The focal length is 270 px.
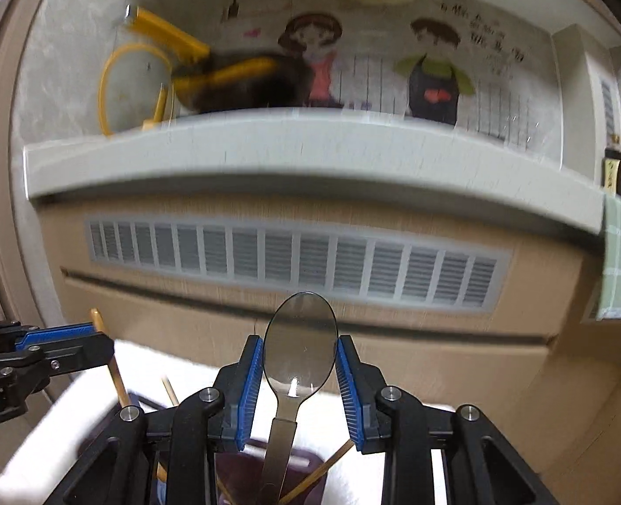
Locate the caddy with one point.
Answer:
(282, 488)

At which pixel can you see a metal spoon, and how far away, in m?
[297, 348], 0.126 m

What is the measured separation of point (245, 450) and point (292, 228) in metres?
0.21

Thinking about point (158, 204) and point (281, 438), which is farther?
point (158, 204)

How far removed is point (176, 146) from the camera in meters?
0.24

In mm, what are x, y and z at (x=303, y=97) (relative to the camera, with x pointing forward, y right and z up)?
(501, -12, 326)

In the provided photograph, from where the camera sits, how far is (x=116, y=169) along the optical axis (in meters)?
0.26

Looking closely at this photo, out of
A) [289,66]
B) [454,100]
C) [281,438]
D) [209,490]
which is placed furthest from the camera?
[454,100]

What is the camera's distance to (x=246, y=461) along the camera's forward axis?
0.15 meters

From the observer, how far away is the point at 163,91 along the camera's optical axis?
1.671 ft

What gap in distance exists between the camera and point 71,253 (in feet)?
1.15

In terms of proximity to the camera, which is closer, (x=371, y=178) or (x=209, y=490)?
(x=209, y=490)

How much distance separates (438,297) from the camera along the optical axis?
272 millimetres

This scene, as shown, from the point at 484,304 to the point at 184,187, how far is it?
14.65 inches

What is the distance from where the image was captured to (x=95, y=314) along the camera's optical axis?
0.12m

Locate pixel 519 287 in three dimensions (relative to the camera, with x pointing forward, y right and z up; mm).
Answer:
(250, 252, -36)

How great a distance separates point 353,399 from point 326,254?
0.674 feet

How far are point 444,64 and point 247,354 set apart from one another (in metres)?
0.94

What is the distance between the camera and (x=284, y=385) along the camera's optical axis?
0.390 ft
